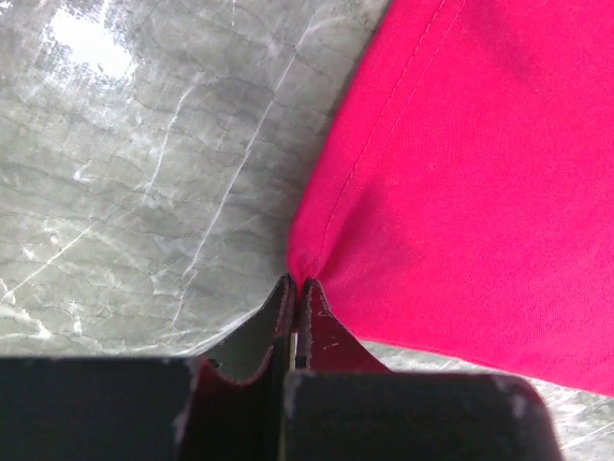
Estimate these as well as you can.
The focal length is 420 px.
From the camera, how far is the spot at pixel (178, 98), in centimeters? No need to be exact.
12 cm
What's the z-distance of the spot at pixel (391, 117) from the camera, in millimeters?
132 mm
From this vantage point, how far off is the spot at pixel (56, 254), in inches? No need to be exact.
5 in
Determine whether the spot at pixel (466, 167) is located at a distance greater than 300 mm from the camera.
No
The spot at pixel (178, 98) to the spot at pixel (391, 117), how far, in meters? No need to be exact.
0.06 m
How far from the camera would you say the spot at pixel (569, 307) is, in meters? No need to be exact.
0.20 m
